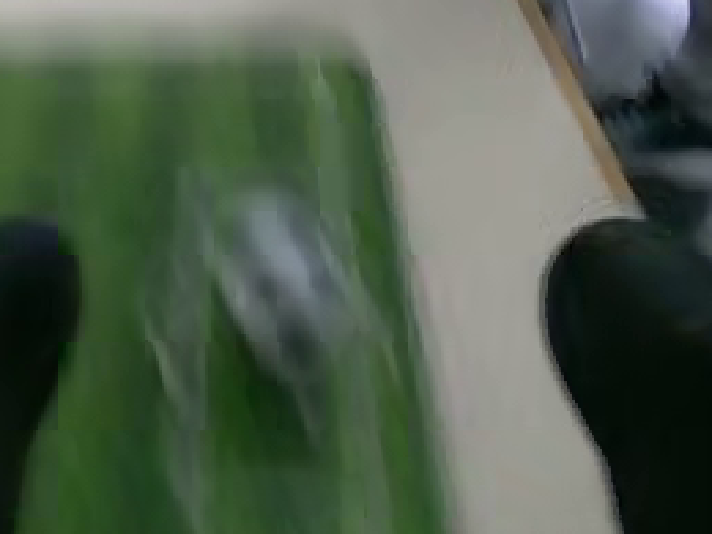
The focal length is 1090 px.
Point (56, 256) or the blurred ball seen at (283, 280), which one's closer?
Point (56, 256), by the look of it.
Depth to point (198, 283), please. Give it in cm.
About 21.2 centimetres from the camera.
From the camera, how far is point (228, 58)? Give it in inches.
It's 10.7 inches away.
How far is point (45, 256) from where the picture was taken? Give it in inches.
Roughly 3.9 inches.
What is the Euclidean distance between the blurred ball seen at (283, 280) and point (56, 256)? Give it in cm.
Close to 10.8 centimetres.
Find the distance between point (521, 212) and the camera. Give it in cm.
Point (521, 212) sits about 23.4 centimetres away.
